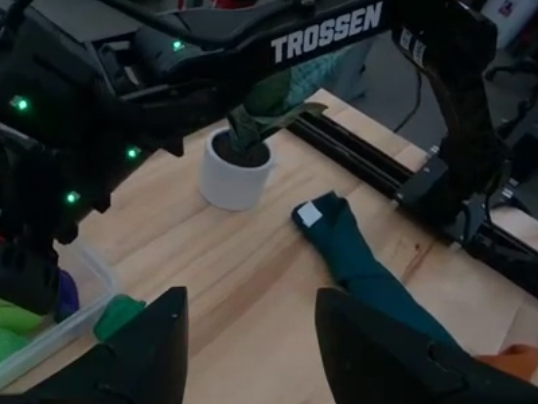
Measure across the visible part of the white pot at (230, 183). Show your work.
Real span ~ 9.1 cm
Edges: (204, 159), (264, 185)
Span in the image = sqrt((264 - 204)**2 + (185 - 159)**2) = 65 px
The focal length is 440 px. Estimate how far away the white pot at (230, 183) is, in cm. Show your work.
Distance = focal length * real span / span in the image = 440 * 9.1 / 65 = 61.6 cm
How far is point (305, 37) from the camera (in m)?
0.324
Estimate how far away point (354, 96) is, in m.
2.908
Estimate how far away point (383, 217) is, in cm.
67.7
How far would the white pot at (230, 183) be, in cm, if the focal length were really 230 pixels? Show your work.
Distance = focal length * real span / span in the image = 230 * 9.1 / 65 = 32.2 cm
